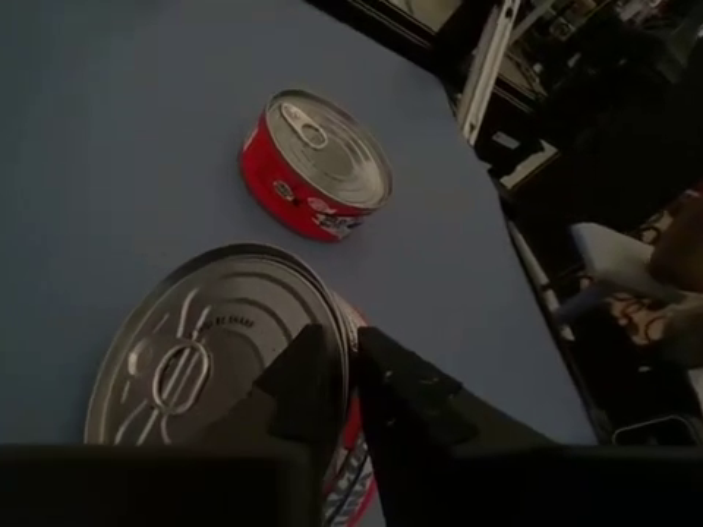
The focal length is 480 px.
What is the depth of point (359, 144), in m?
0.278
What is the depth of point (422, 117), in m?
0.433
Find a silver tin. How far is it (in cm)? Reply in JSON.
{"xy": [333, 152], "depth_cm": 25.9}
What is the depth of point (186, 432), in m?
0.120
